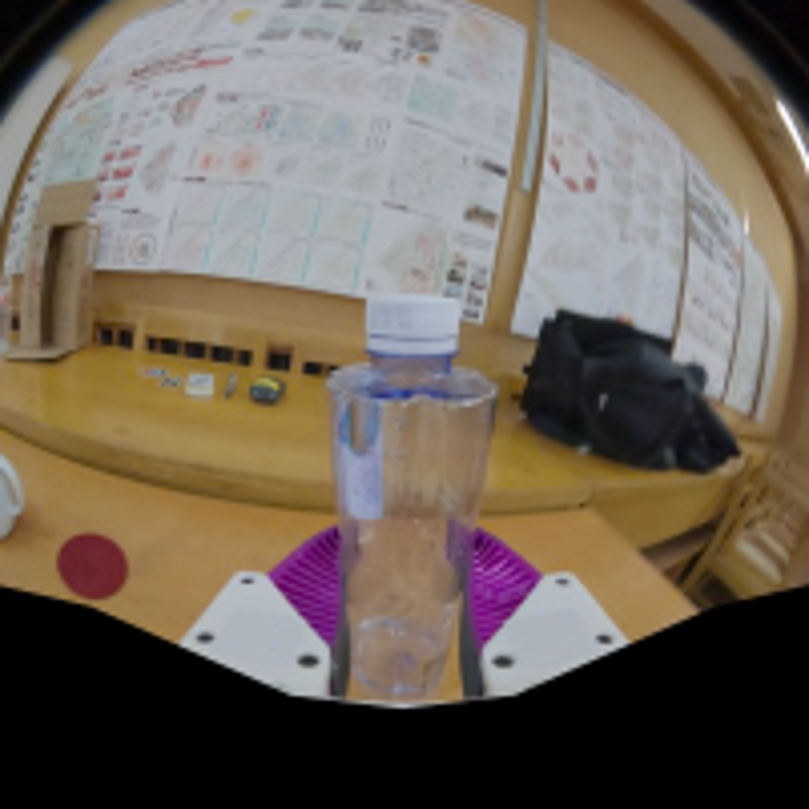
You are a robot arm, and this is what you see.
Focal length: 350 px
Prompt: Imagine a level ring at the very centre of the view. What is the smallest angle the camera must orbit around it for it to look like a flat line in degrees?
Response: About 18°

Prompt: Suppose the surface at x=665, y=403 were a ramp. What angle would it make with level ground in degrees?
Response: About 90°

